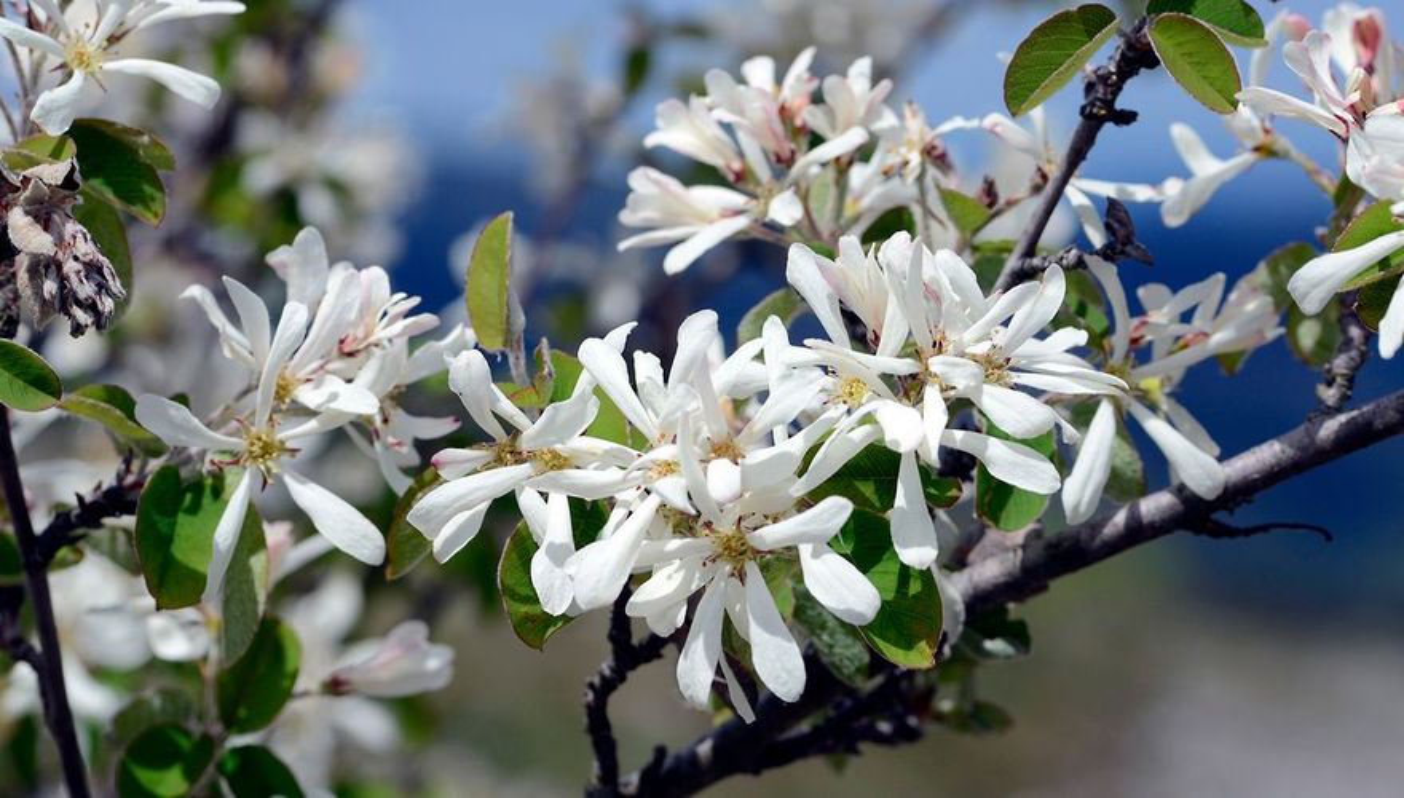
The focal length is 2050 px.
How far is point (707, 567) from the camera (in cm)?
20.5
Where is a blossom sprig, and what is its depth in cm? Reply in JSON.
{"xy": [308, 390], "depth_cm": 22.7}
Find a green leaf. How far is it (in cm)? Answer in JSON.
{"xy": [244, 589], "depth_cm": 23.5}
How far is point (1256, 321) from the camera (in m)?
0.241
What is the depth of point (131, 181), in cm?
23.8
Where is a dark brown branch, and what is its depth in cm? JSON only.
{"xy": [1085, 136], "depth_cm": 22.8}
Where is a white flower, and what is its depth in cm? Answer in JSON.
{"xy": [267, 444], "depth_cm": 23.0}
